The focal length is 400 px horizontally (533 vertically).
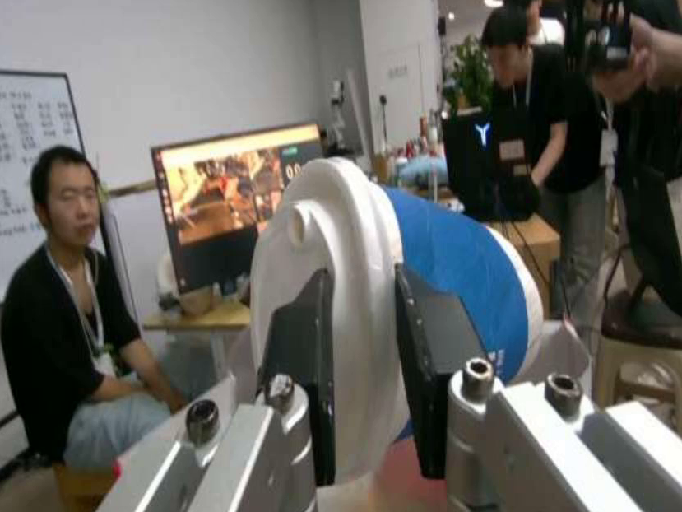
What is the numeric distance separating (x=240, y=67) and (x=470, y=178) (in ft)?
10.580

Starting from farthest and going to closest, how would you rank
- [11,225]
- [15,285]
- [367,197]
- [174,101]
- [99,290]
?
[174,101] → [11,225] → [99,290] → [15,285] → [367,197]

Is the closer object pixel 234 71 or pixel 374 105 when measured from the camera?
pixel 234 71

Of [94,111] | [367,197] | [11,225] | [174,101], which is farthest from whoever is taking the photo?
[174,101]

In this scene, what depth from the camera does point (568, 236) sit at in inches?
84.60

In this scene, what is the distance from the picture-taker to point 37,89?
2.216 m

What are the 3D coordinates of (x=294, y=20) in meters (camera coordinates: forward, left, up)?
(5.512, 0.646, 2.418)

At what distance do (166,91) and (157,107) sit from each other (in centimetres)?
15.9

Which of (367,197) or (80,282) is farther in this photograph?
(80,282)

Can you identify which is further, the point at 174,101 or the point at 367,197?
the point at 174,101

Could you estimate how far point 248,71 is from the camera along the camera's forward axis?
4.363 m

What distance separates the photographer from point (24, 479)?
2128mm

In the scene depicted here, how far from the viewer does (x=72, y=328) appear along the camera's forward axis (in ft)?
4.534

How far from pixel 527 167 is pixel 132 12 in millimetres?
2876

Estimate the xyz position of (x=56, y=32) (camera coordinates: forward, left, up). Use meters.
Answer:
(2.402, 1.754, 1.033)

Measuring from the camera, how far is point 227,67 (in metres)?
4.033

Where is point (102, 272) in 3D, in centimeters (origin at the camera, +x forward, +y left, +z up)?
(157.7, 96.4, -4.9)

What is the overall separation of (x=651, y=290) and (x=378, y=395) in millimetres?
1932

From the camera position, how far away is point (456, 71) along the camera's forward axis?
5.440 m

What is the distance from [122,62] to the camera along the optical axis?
9.360 feet

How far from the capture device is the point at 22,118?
2.125 meters

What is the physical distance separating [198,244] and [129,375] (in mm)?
647

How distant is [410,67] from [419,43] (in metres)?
0.254
